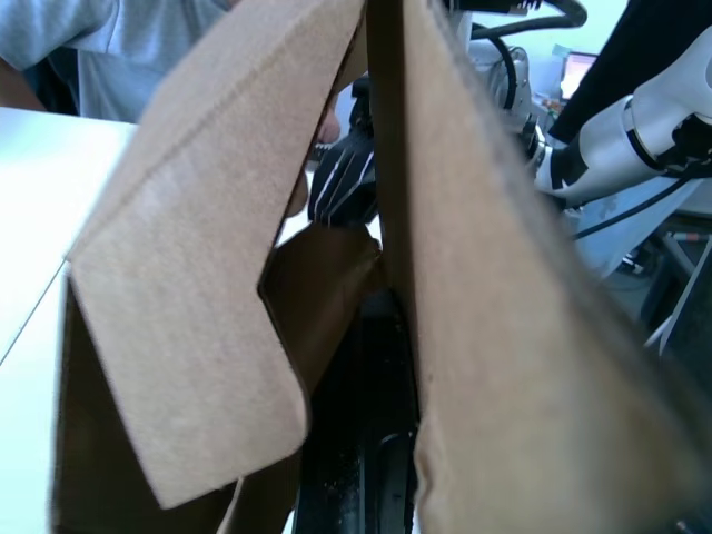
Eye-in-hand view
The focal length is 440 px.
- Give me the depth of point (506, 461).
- 43 mm
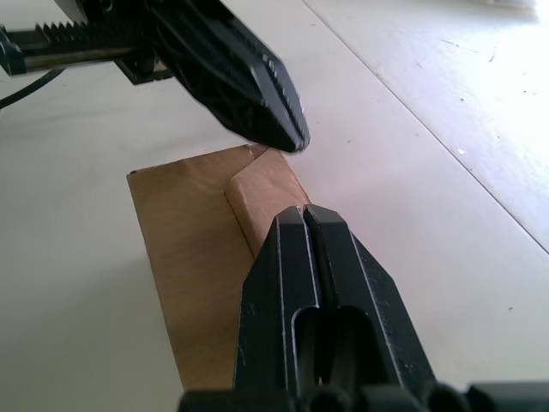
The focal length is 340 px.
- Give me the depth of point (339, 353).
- 63 mm
